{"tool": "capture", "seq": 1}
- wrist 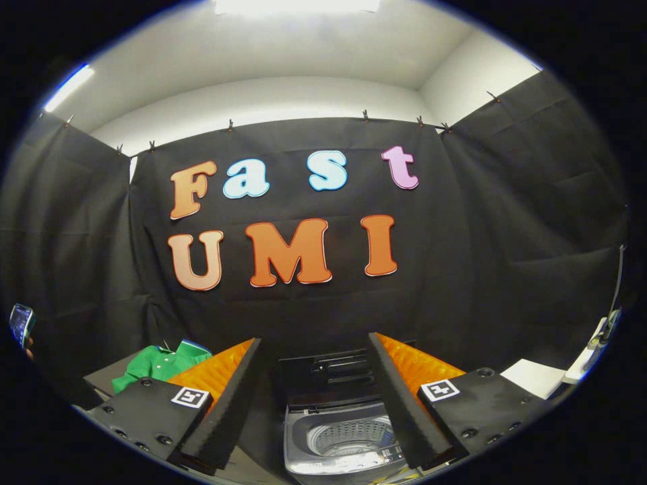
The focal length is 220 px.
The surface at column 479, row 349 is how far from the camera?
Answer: 36.3 inches
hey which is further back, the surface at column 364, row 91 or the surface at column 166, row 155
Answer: the surface at column 364, row 91
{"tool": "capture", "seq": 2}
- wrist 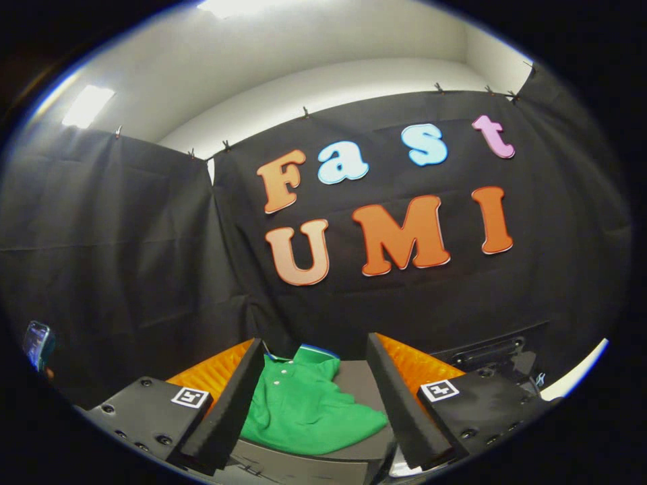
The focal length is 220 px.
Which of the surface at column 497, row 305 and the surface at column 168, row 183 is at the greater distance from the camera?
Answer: the surface at column 168, row 183
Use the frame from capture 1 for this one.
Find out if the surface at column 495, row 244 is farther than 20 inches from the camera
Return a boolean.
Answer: true
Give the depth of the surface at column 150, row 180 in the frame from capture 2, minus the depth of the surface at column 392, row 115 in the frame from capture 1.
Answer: -20.1 inches
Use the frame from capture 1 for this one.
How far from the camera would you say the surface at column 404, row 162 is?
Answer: 46.0 inches
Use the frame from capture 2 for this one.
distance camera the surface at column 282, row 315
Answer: 47.3 inches
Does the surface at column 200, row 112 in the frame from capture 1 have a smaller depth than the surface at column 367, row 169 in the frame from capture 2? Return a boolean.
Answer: false
